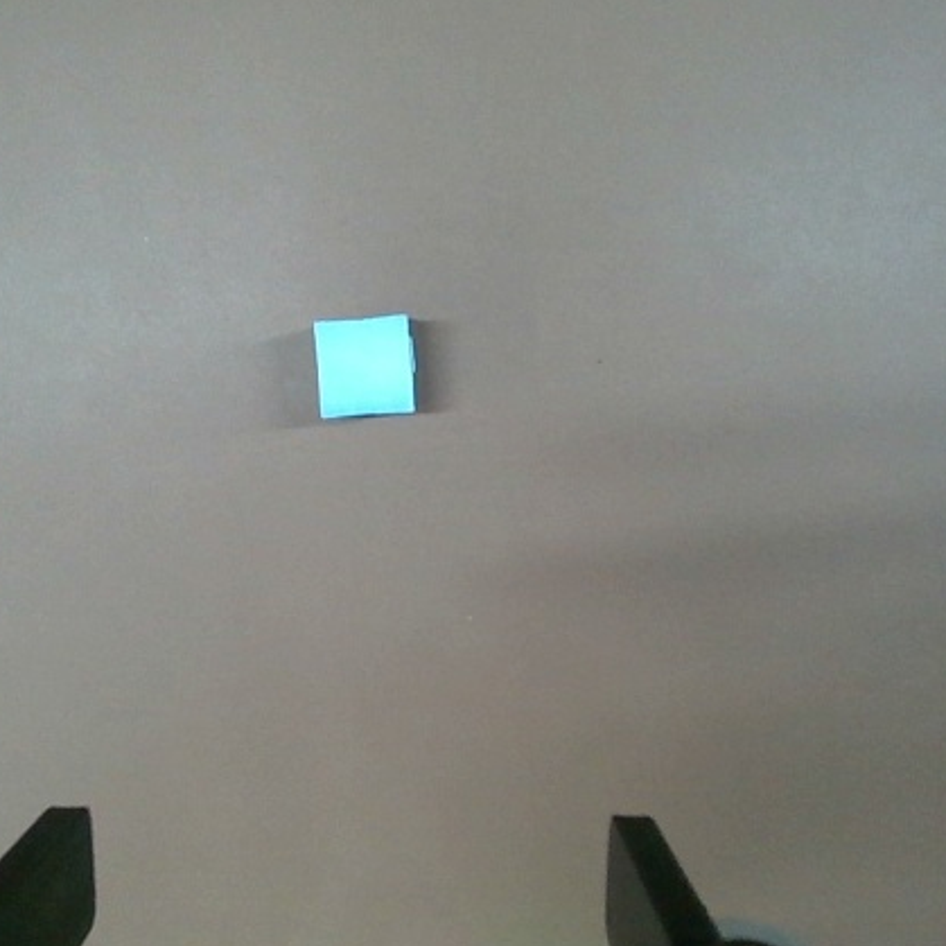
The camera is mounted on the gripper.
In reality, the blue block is 2.3 inches wide.
